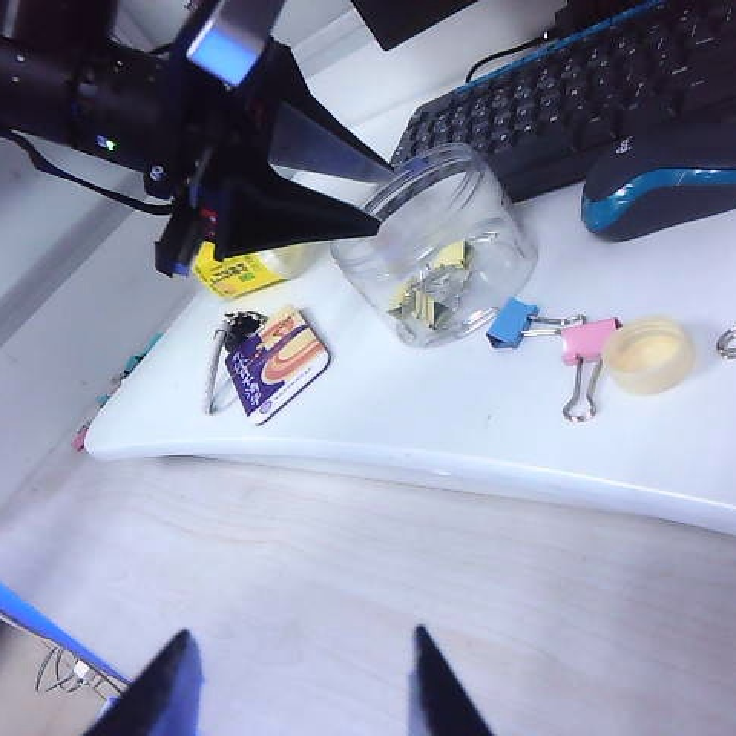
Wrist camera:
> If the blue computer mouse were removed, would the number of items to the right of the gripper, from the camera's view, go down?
yes
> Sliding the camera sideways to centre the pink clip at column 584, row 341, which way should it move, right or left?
right
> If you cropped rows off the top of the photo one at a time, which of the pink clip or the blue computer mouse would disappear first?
the blue computer mouse
